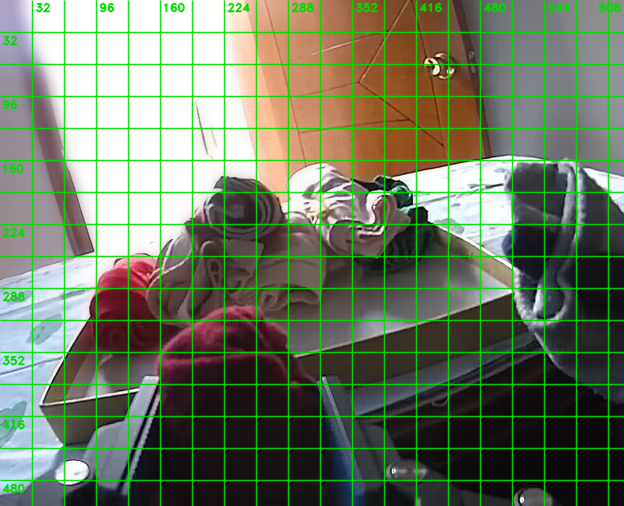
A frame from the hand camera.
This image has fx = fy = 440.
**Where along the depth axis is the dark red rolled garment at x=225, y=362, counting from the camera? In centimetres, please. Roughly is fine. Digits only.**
10

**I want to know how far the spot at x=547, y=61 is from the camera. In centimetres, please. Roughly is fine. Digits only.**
84

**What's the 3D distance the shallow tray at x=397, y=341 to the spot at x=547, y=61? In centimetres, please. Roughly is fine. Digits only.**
94

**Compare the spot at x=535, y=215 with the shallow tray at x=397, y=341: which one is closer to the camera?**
spot at x=535, y=215

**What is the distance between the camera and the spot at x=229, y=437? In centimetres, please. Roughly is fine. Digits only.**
10

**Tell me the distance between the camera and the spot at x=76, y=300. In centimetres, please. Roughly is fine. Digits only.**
49

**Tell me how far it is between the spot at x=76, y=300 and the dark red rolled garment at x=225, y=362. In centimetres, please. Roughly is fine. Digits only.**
47

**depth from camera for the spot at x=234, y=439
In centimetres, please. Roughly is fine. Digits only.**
10

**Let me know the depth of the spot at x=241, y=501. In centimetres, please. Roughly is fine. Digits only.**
9

